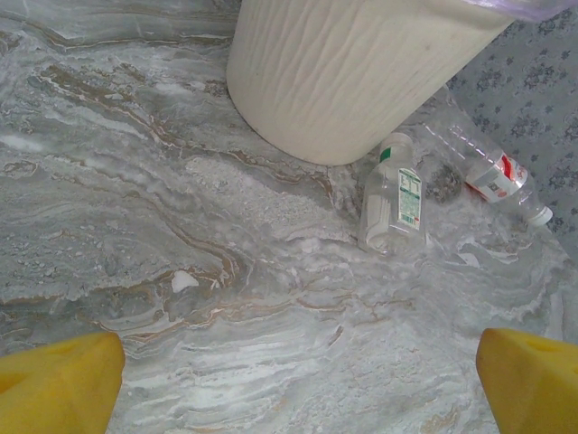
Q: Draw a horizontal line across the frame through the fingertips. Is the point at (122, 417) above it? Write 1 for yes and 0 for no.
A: 0
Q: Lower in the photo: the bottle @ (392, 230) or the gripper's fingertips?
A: the gripper's fingertips
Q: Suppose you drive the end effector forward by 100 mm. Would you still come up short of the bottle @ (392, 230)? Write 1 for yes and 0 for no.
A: 1
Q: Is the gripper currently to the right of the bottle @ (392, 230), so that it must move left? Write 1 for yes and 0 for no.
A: 0
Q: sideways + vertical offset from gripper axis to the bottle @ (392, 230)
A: right: 95 mm, then down: 94 mm
